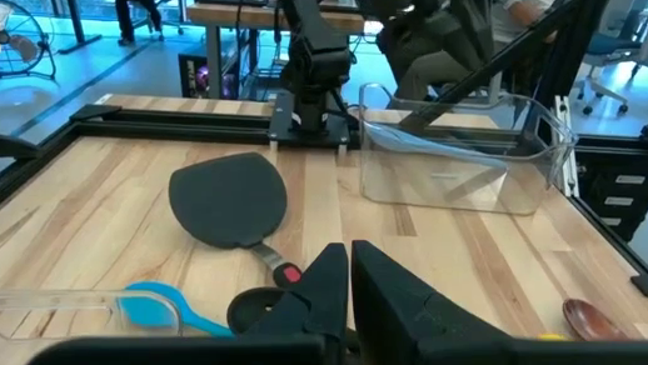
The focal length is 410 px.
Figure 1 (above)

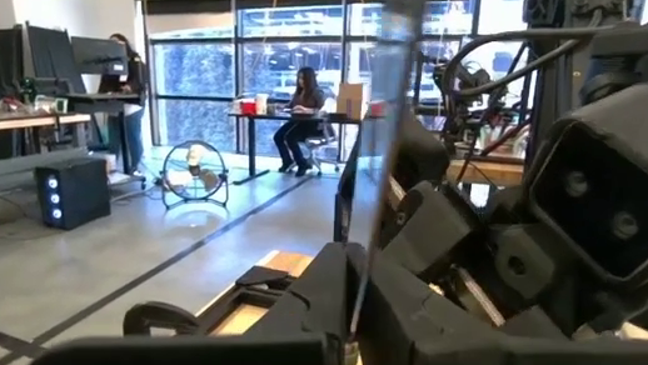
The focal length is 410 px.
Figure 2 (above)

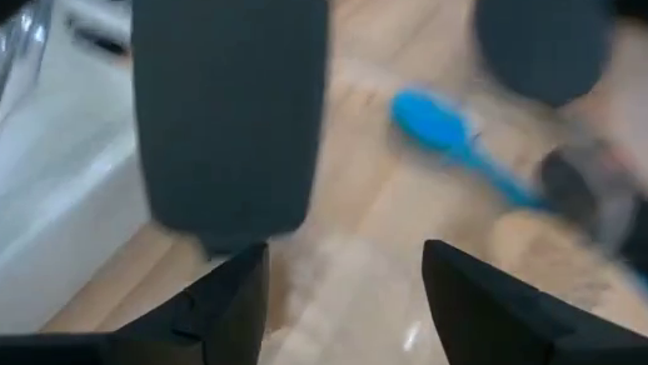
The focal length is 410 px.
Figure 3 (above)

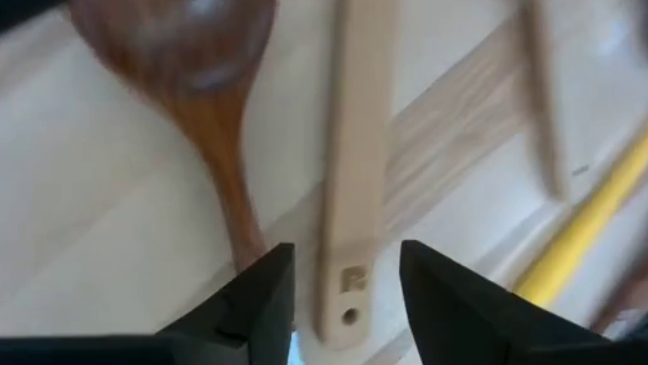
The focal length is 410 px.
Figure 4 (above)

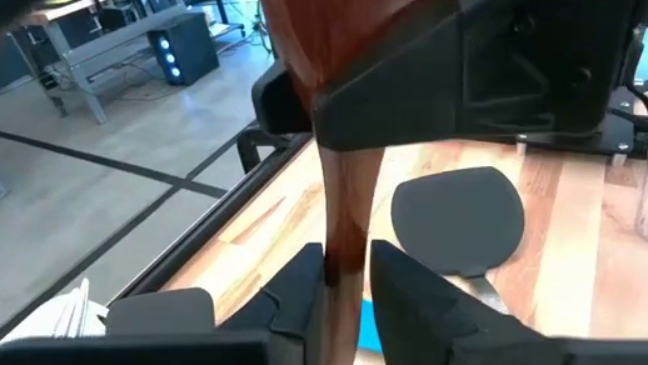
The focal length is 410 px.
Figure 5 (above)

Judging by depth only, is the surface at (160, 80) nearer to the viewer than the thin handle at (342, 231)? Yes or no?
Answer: no
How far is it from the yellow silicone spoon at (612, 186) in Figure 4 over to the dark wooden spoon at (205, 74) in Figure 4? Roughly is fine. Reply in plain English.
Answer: Measured in 3D, the distance from the yellow silicone spoon at (612, 186) in Figure 4 to the dark wooden spoon at (205, 74) in Figure 4 is 20 cm.
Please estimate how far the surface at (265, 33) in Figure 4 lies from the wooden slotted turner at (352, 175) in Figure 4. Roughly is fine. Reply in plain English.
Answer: distance from the surface at (265, 33) in Figure 4 to the wooden slotted turner at (352, 175) in Figure 4 is roughly 6 cm
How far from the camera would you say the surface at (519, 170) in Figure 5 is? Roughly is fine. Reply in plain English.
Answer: From the look of it, the surface at (519, 170) in Figure 5 is 51 cm from the camera.
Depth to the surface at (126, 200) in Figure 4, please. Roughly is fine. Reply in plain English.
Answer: The camera's distance to the surface at (126, 200) in Figure 4 comes out to 13 cm.
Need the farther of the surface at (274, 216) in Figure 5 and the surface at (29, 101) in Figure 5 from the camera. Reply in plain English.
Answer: Given the surface at (274, 216) in Figure 5 and the surface at (29, 101) in Figure 5, the farther one from the lens is the surface at (29, 101) in Figure 5.
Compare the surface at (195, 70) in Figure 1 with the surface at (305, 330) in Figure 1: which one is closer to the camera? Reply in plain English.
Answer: Of the surface at (305, 330) in Figure 1 and the surface at (195, 70) in Figure 1, the one nearer the lens is the surface at (305, 330) in Figure 1.
